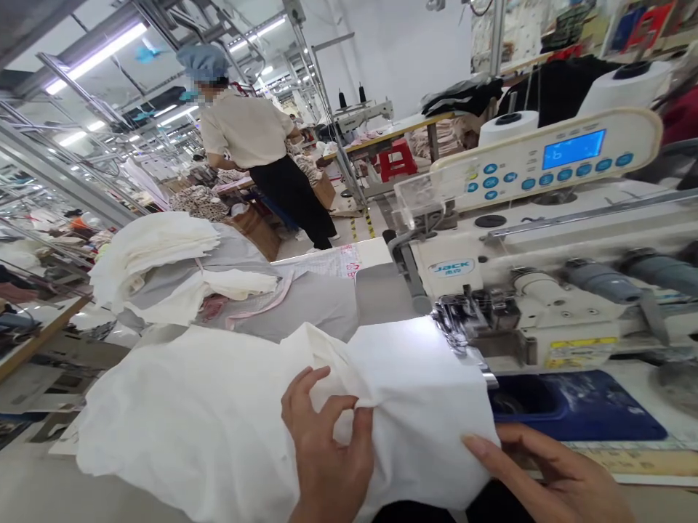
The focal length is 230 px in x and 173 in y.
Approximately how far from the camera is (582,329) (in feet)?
0.730

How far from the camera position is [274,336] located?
43.4 cm

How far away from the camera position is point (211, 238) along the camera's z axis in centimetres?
52.4

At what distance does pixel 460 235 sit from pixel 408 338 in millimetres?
159

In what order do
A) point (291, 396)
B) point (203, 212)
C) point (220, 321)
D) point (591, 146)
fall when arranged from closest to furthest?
point (591, 146) < point (291, 396) < point (220, 321) < point (203, 212)

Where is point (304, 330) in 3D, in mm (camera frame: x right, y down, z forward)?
(-81, 163, 399)

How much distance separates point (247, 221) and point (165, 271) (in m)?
1.449

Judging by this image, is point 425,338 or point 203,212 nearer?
point 425,338

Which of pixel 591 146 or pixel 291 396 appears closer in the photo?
pixel 591 146

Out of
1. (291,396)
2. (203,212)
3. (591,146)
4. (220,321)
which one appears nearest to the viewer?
(591,146)

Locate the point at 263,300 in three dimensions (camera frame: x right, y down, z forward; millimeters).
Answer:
(-211, 126, 543)

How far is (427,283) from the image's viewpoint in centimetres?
20.3

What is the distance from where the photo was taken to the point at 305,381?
0.826 feet

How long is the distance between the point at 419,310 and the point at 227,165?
1.484 metres

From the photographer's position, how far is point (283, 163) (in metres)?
1.365

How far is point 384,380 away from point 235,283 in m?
0.402

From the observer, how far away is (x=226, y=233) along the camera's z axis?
576 millimetres

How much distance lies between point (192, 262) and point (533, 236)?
22.45 inches

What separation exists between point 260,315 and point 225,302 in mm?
165

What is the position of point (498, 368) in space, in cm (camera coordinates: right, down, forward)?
(16.2, 15.5, 26.6)

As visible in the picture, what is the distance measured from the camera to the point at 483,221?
0.227 metres

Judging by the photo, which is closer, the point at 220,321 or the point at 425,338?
the point at 425,338

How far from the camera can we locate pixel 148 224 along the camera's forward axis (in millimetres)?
448
